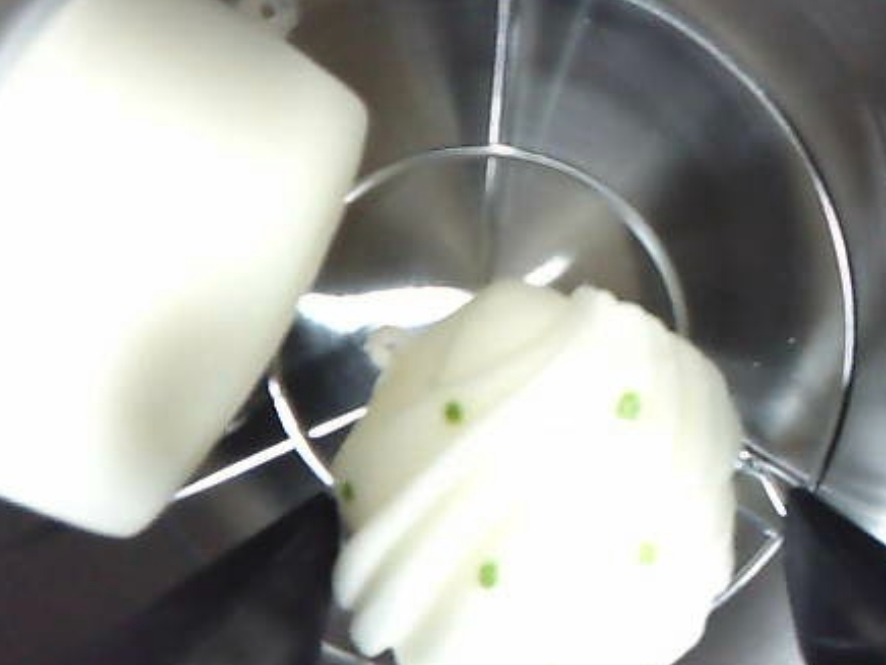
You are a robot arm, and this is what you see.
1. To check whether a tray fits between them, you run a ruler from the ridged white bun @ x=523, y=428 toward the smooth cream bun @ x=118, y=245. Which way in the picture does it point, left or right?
left
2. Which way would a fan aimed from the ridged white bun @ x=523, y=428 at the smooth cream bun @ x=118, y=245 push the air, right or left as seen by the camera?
left
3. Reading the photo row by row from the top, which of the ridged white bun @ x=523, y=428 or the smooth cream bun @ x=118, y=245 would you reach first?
the smooth cream bun
